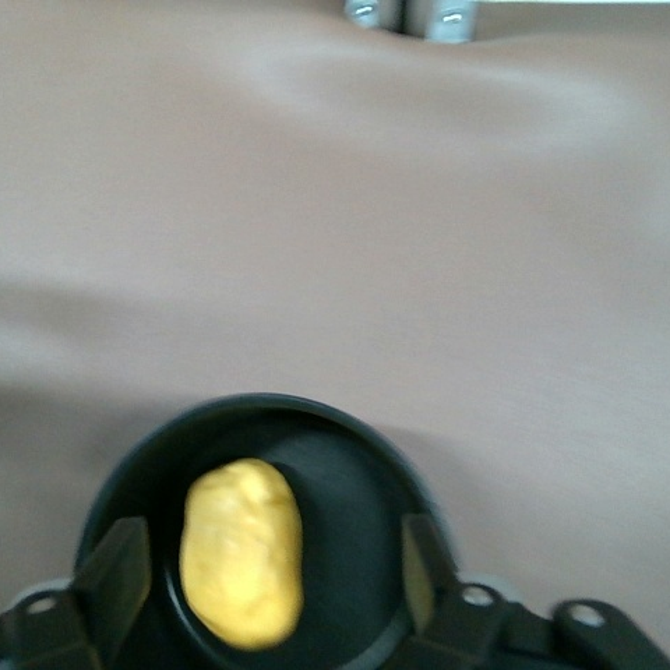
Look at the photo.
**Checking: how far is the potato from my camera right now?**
26.3 centimetres

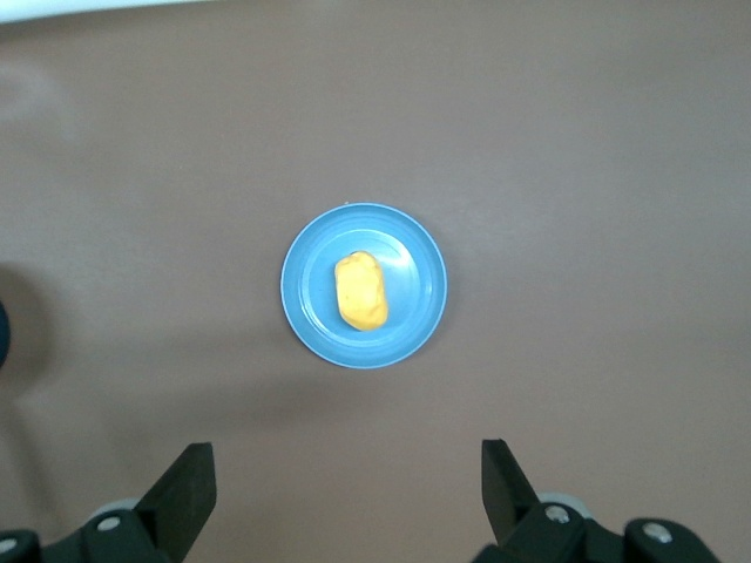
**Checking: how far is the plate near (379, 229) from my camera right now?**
54.9 centimetres

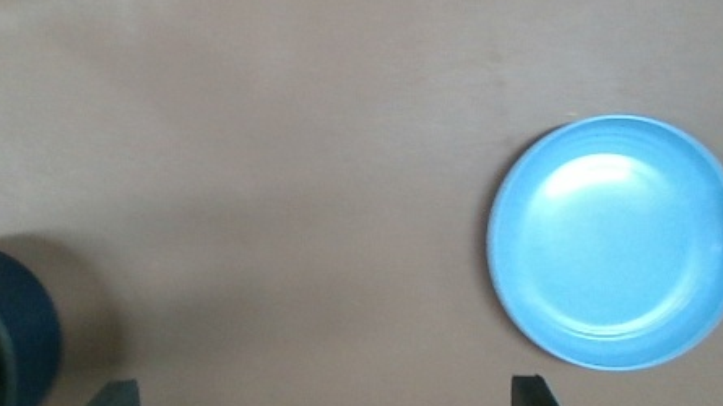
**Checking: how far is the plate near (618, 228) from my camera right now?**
49.4 centimetres

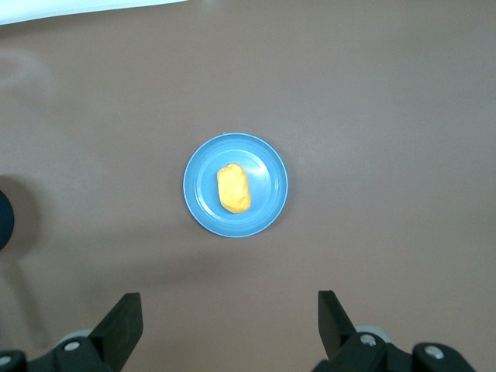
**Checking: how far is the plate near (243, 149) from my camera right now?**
57.6 centimetres

